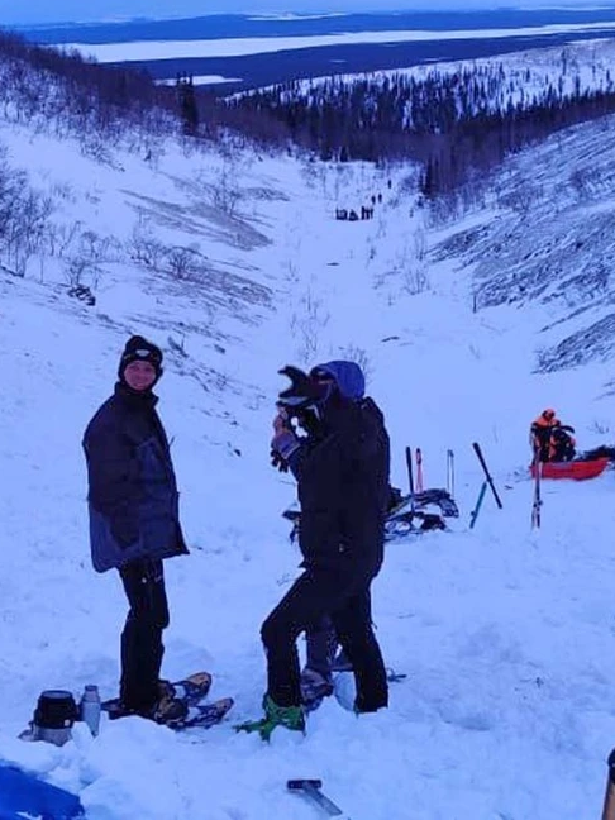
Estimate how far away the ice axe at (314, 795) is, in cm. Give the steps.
Endpoints: (289, 779), (343, 815)
Actual size ≈ 26.9 cm
Apparent size = √((343 − 289)² + (815 − 779)²) = 65 px
Focal length ≈ 1150 px
Distance from the camera = focal length × actual size / apparent size = 1150 × 26.9 / 65 = 475.9 cm
